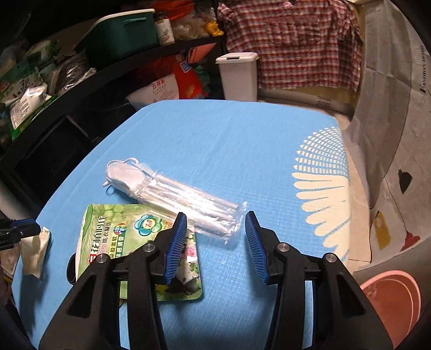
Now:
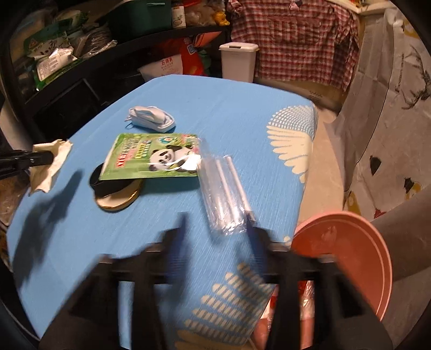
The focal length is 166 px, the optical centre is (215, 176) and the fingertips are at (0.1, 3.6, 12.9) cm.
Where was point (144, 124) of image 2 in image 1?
[123, 191]
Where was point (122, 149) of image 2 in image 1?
[91, 240]
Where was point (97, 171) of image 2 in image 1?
[72, 266]
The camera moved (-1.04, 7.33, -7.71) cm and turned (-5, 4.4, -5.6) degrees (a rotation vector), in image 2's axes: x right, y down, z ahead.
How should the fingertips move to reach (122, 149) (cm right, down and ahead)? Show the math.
Same point in image 1: (91, 240)
Lens distortion: too large to triangulate
Depth ~ 18.8 cm
Right of the camera ~ -12.0 cm
Down from the camera ~ -3.5 cm
From the fingertips = (right, down, depth) - fingertips = (-12.0, -3.5, 18.8) - (0.1, 3.6, 12.9) = (-12.1, -7.1, 5.9) cm
Between the fingers? no
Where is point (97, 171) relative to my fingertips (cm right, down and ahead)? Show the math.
Same point in image 1: (72, 266)
Lens distortion: too large to triangulate
Depth ~ 17.5 cm
Right of the camera ~ -15.3 cm
Down from the camera ~ -0.6 cm
From the fingertips = (right, down, depth) - fingertips = (-15.3, -0.6, 17.5) - (0.1, 3.6, 12.9) = (-15.4, -4.2, 4.6) cm
Between the fingers? no
